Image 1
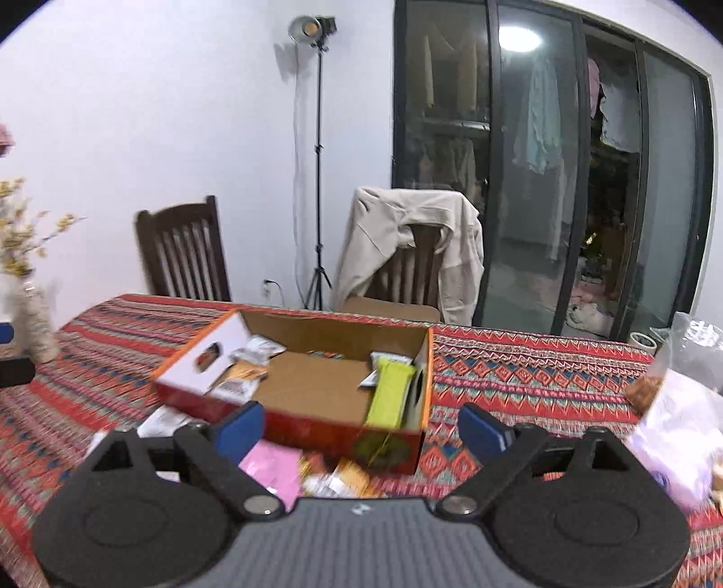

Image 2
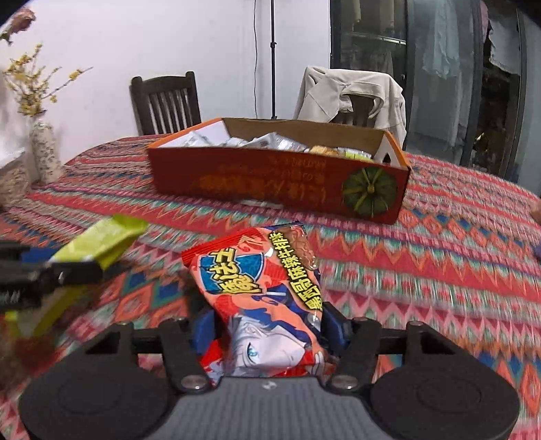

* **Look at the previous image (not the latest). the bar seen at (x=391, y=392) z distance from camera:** 0.41 metres
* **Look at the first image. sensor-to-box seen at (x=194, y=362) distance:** 0.42 metres
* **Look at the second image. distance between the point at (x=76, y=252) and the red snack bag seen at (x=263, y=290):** 0.15 metres
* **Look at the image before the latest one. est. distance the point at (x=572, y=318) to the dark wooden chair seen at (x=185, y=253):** 2.52 metres
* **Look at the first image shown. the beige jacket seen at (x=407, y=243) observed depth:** 1.26 metres
